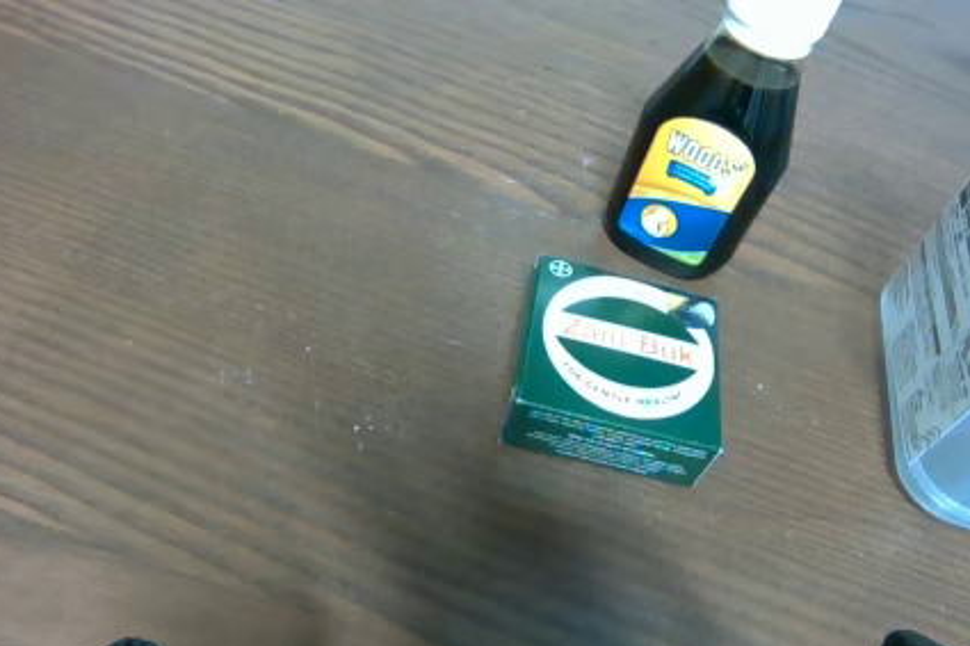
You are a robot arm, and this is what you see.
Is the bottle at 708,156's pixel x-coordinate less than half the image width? no
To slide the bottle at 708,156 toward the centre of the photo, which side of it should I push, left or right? right
